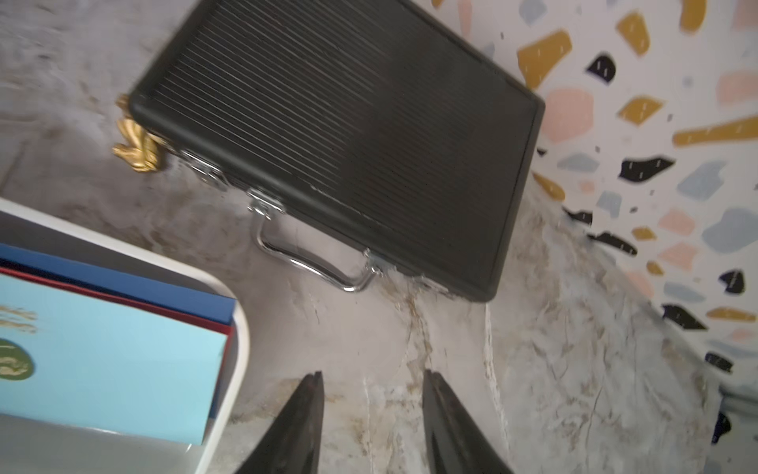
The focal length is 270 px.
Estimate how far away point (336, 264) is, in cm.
25.1
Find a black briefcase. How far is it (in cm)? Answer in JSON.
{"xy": [330, 106], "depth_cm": 20.2}
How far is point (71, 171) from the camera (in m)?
0.204
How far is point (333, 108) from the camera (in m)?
0.202
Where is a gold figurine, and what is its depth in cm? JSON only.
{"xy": [143, 153], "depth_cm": 20.8}
